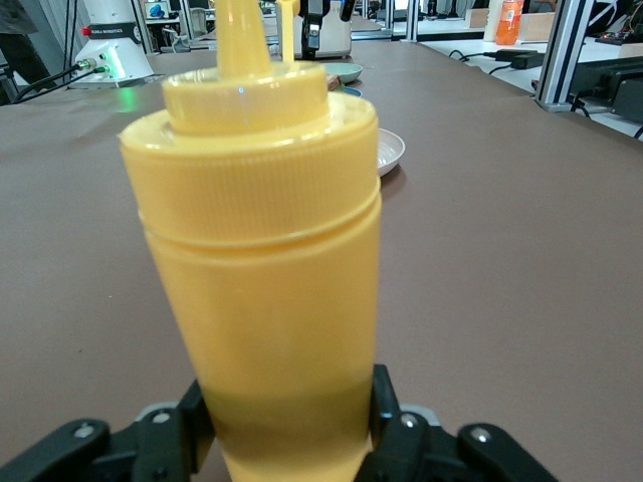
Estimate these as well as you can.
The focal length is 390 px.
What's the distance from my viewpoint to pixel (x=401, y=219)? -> 37.2 cm
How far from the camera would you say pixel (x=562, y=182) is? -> 42.6 cm
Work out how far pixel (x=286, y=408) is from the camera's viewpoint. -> 9.5 cm
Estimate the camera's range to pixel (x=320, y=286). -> 7.8 cm
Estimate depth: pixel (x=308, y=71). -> 6.8 cm
